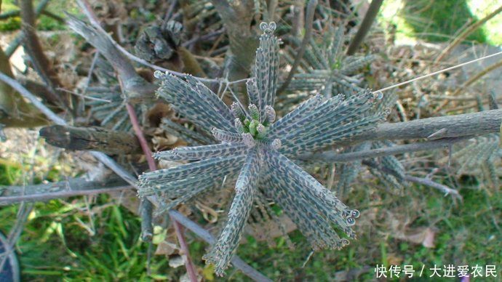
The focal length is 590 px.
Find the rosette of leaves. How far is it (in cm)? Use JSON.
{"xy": [260, 153], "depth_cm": 39.4}
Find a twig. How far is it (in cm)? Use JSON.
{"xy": [380, 151], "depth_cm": 43.4}
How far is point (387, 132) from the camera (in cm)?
41.7
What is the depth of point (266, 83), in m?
0.404
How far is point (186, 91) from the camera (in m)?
0.393
